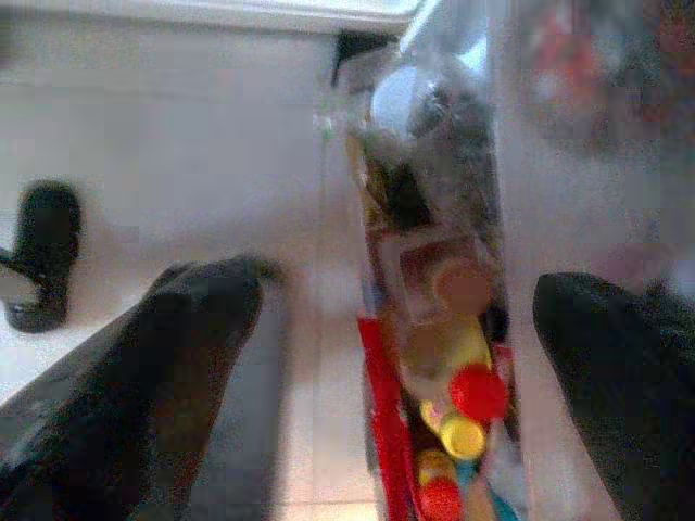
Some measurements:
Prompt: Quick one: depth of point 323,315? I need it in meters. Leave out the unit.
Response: 0.648

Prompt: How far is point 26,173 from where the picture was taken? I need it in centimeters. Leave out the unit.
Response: 58.9

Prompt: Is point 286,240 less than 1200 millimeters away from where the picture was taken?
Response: Yes

